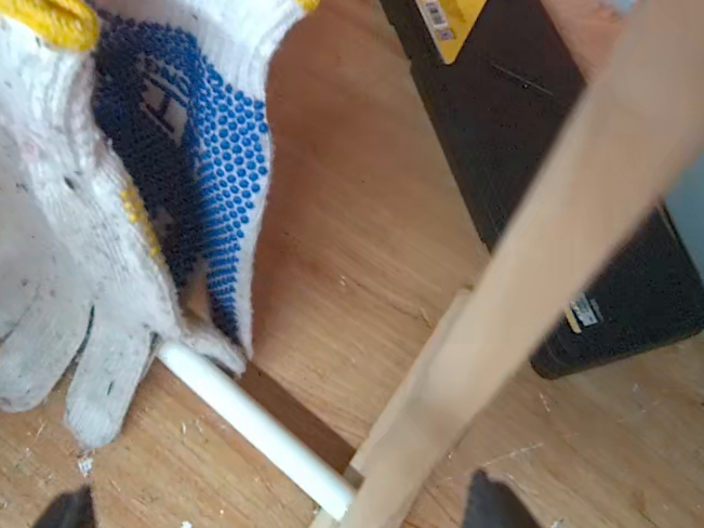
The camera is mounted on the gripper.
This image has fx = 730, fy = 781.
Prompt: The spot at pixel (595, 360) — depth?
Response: 35.6 centimetres

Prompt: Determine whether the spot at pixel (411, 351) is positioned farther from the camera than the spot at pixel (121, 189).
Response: yes

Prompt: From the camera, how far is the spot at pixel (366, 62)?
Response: 43.3 centimetres

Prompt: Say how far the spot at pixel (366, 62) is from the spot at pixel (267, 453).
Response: 21.8 centimetres

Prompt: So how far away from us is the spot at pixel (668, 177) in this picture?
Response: 10.4 centimetres

